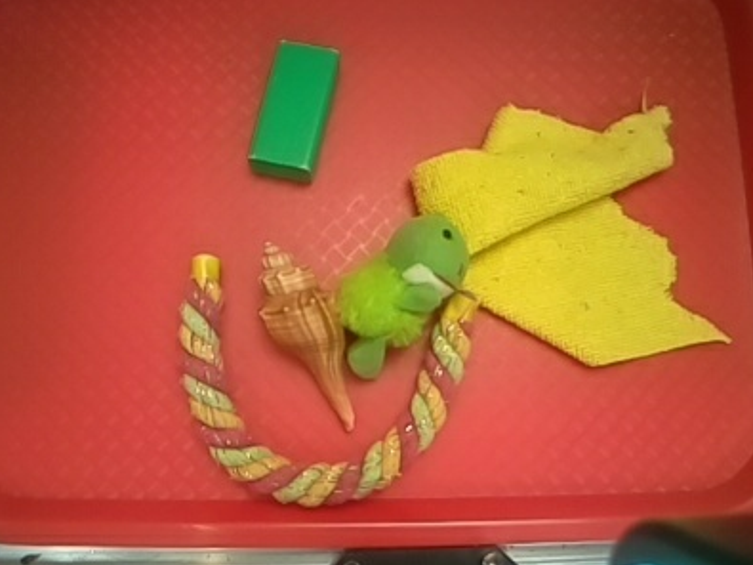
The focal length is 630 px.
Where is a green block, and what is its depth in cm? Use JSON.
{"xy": [294, 107], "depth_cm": 29.2}
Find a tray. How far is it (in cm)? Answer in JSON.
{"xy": [63, 237], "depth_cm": 29.3}
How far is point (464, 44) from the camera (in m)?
0.30
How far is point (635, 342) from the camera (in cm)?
29.1
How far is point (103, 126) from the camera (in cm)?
29.8
